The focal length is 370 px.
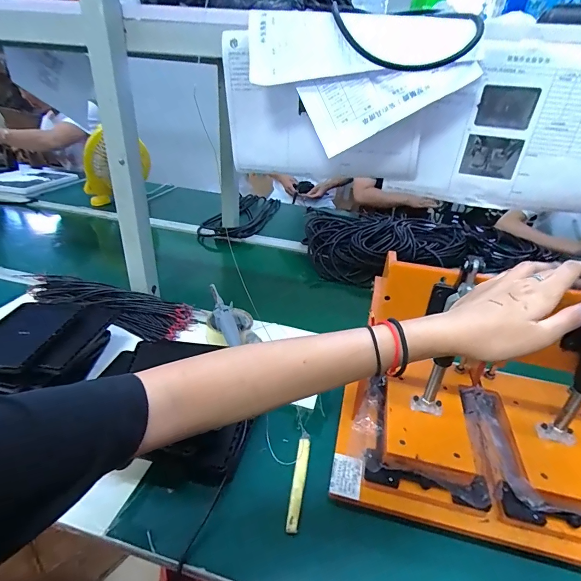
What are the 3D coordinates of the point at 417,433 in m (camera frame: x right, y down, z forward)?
(0.161, 0.181, 0.467)

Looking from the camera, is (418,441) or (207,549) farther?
(418,441)

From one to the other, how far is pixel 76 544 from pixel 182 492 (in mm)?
633

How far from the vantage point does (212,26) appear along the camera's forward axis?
1.805ft

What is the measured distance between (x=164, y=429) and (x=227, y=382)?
5.7 centimetres

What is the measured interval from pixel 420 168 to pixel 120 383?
1.638 feet

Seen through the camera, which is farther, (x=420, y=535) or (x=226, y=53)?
(x=226, y=53)

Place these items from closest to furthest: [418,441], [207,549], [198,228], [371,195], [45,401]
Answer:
1. [45,401]
2. [207,549]
3. [418,441]
4. [198,228]
5. [371,195]

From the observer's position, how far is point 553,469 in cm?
43.5

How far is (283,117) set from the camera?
580 millimetres

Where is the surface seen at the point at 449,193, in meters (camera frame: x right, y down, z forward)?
(0.246, -0.150, 0.567)

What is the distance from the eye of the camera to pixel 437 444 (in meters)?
0.452

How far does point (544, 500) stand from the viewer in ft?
1.354

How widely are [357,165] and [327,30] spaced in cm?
18.2

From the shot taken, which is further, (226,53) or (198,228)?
(198,228)

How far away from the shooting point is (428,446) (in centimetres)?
44.9

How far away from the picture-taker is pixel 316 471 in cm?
47.9

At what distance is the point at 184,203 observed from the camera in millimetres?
1603

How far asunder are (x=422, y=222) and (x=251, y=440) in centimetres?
103.1

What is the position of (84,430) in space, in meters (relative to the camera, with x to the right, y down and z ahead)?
(-0.140, 0.095, 0.249)

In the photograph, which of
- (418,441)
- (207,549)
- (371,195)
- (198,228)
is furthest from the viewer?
(371,195)

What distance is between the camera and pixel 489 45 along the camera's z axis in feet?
1.478

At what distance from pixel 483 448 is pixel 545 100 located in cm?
45.5
